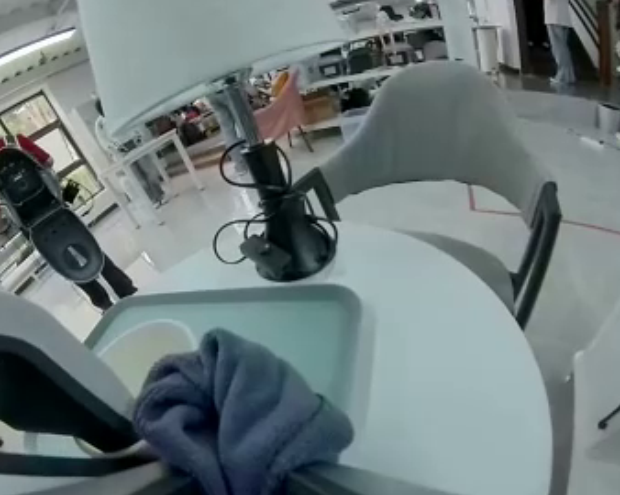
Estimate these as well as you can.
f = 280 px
[INFO] pixel [155, 178] vs the cloth located at [232, 420] nearer: cloth located at [232, 420]
[INFO] pixel [408, 206] vs pixel [362, 439] nearer: pixel [362, 439]
[INFO] pixel [244, 477] vs pixel [342, 431] nearer: pixel [244, 477]
[INFO] sensor-to-pixel [188, 160] distance (m): 3.08
